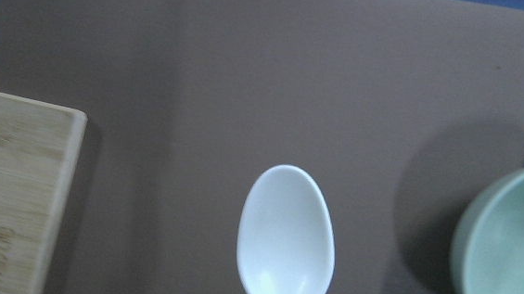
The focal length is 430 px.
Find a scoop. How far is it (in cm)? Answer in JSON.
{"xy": [286, 244], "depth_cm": 15.3}
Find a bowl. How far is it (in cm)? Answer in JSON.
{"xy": [500, 258], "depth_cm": 30.7}
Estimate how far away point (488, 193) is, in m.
0.271
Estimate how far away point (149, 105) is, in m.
0.301
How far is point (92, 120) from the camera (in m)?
0.299
